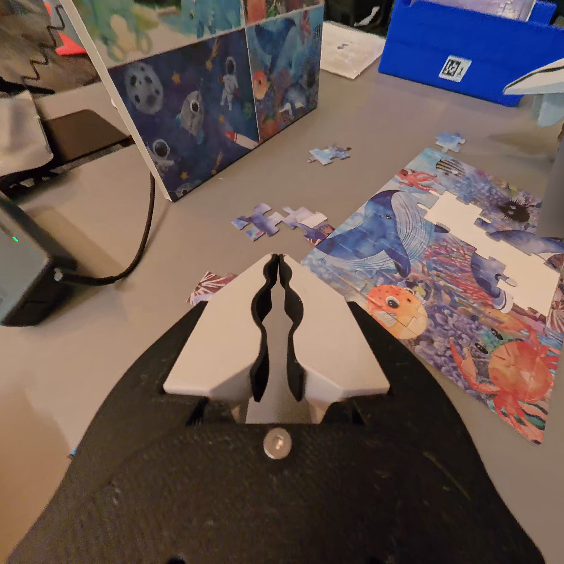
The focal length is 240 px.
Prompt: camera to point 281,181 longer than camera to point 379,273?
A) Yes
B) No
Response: A) Yes

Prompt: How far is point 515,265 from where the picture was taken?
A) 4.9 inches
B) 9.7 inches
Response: B) 9.7 inches

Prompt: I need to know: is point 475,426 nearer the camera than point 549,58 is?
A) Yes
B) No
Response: A) Yes

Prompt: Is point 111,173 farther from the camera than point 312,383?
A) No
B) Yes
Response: B) Yes

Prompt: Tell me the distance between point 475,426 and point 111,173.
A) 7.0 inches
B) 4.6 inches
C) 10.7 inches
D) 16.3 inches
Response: D) 16.3 inches

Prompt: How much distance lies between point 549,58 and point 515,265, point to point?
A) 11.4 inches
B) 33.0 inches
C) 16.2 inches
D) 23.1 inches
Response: C) 16.2 inches

